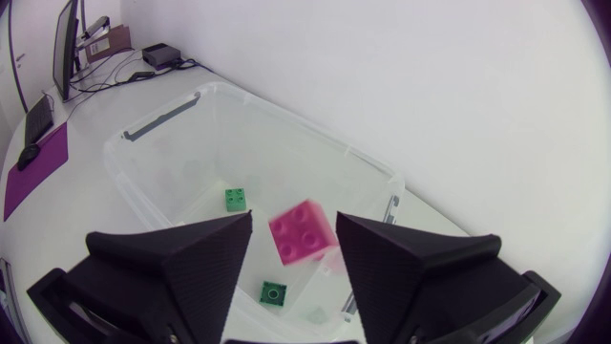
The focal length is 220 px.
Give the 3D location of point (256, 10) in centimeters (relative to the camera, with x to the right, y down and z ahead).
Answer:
(-10.7, -39.6, 46.8)

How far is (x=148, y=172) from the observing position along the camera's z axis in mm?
235

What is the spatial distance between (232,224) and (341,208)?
0.203m

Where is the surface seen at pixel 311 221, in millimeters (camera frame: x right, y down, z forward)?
(8, 34, 120)

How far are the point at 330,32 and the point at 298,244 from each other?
0.421 meters

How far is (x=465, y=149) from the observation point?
328 millimetres

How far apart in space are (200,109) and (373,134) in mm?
350

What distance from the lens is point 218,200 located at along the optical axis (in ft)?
1.151

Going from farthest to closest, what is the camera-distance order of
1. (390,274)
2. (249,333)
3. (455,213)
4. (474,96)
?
(455,213) → (474,96) → (249,333) → (390,274)

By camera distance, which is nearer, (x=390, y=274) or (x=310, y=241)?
(x=390, y=274)

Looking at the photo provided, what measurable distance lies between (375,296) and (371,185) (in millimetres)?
173

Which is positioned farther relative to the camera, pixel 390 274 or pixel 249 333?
pixel 249 333

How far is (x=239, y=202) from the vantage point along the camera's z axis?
332 millimetres

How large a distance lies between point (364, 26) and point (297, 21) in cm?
16.2

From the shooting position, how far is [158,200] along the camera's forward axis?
265 mm

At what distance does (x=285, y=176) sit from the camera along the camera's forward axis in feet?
0.964

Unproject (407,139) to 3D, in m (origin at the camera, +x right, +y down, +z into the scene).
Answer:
(0.228, -0.043, 0.407)

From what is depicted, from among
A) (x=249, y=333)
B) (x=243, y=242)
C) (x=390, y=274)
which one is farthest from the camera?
(x=249, y=333)

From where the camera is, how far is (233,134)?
1.015ft

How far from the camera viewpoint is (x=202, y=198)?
347 mm

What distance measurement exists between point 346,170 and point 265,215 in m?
0.169

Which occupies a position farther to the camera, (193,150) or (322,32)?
(322,32)

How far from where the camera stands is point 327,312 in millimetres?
248
